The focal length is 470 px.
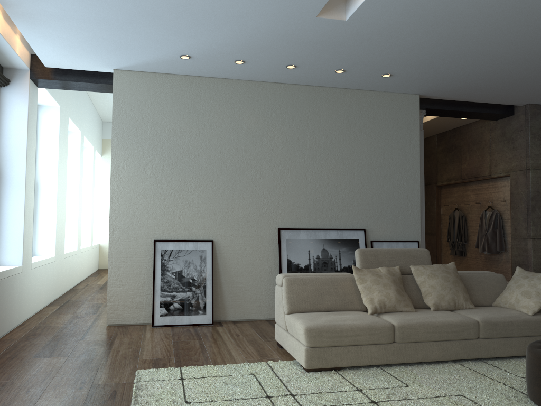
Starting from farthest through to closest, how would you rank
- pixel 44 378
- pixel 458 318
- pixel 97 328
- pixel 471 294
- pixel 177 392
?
pixel 97 328 → pixel 471 294 → pixel 458 318 → pixel 44 378 → pixel 177 392

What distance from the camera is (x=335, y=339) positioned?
3.69 metres

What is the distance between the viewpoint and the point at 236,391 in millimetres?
3212

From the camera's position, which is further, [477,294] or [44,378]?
[477,294]

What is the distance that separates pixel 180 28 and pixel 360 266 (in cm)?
282

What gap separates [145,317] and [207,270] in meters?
0.90

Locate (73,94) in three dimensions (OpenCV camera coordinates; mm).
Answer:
(-3524, -1944, 8390)

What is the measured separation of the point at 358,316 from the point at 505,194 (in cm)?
467

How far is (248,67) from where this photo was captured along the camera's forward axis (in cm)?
544

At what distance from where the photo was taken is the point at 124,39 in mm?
4668

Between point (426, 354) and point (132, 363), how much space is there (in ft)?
8.00

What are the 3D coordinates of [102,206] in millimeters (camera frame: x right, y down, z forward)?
(-4482, 106, 12518)

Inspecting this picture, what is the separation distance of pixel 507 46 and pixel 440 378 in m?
3.35

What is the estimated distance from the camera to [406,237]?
6311 millimetres

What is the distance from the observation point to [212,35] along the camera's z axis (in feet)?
14.9

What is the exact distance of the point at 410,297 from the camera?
14.6ft

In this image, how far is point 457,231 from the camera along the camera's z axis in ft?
27.7

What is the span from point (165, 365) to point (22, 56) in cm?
384

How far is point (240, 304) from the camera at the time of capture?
18.9 feet

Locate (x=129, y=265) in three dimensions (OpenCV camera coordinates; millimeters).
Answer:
(-1644, 725, 5471)

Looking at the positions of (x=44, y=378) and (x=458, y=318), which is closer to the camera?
(x=44, y=378)

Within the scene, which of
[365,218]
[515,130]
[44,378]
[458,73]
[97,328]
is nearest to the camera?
[44,378]

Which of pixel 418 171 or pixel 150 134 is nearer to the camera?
pixel 150 134
